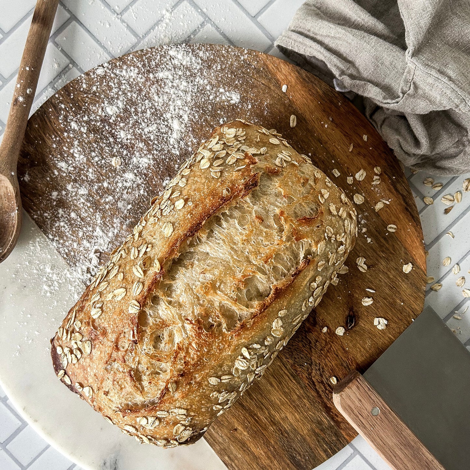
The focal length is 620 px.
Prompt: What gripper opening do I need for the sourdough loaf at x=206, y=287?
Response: approximately 120 mm

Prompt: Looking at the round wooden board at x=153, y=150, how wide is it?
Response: approximately 298 mm

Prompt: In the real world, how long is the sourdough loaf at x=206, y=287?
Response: approximately 207 mm

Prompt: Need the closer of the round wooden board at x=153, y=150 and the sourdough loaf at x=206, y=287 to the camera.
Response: the sourdough loaf

